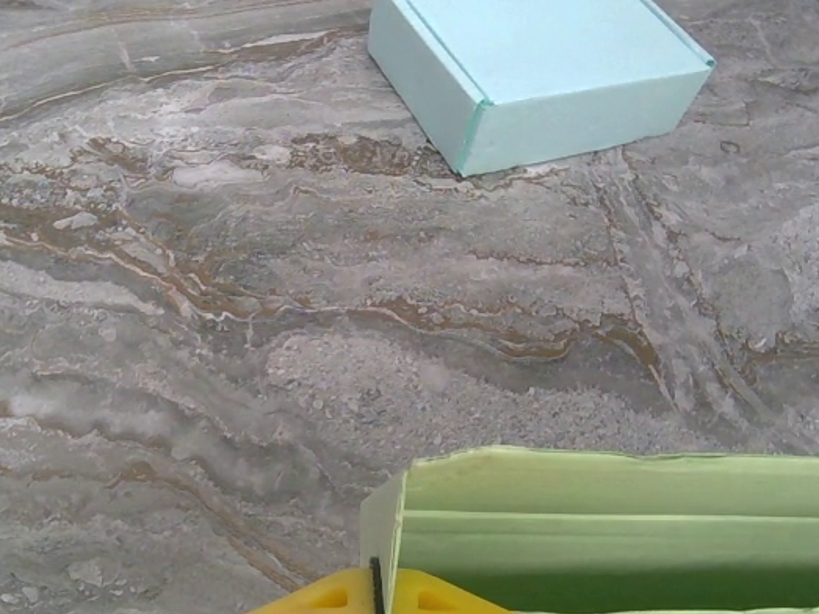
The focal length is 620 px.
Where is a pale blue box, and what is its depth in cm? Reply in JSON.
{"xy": [508, 82], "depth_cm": 28.0}
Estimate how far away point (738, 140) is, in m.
0.364
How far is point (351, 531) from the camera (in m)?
0.204
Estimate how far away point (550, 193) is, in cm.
31.0
